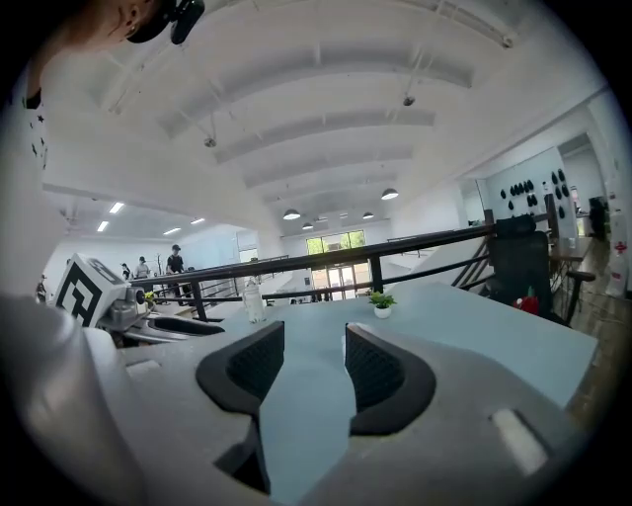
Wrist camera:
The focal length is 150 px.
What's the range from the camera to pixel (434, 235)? ~799 millimetres
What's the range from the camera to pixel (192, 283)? ~1053 millimetres
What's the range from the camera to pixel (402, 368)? ~49 millimetres
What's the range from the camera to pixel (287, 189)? ~5040 millimetres
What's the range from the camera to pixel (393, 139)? ~3115 millimetres
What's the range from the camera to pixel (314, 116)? ~2466 millimetres
